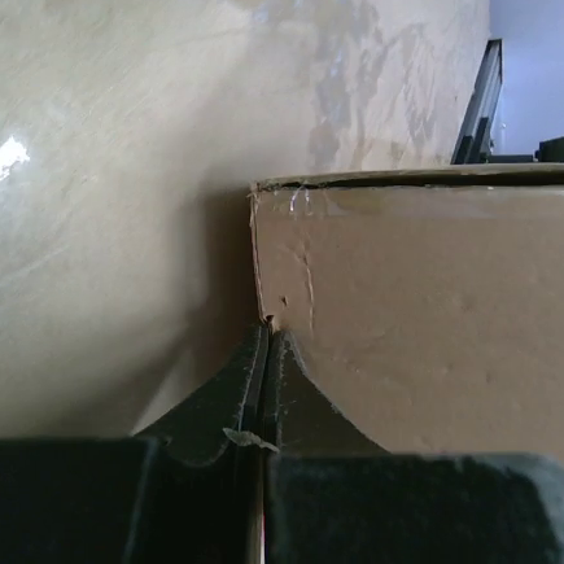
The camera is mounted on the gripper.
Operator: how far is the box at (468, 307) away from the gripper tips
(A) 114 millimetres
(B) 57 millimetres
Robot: B
